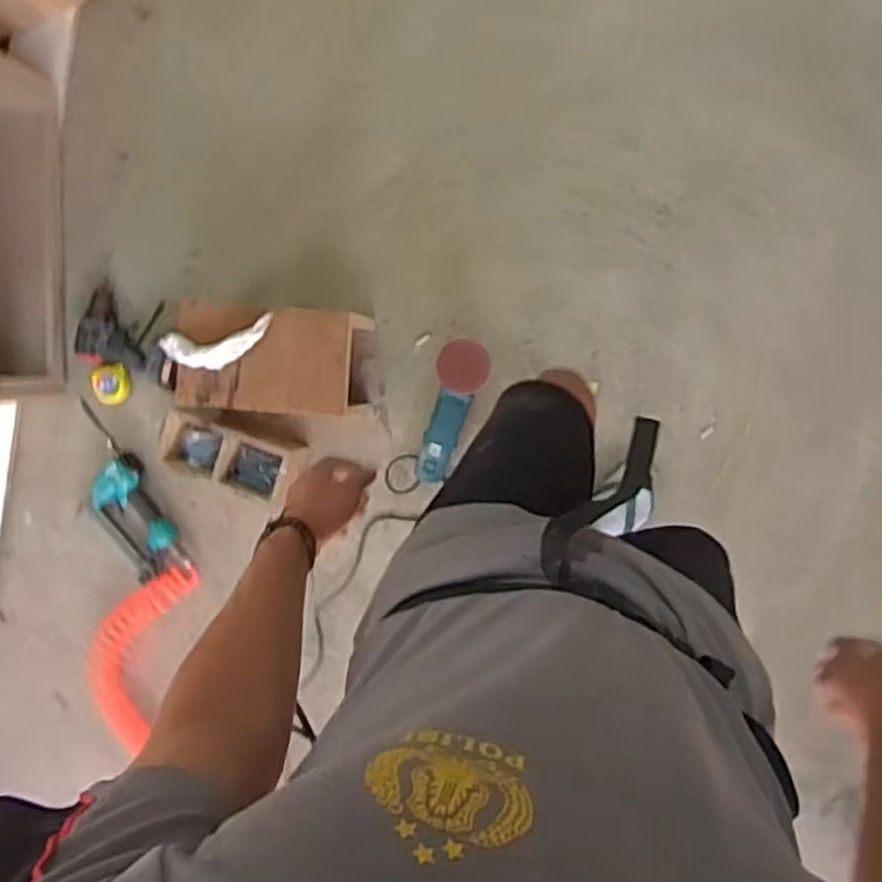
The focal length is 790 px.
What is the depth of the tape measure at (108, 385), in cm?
166.4
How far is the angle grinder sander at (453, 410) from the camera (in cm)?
147.2
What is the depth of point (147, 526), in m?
1.631
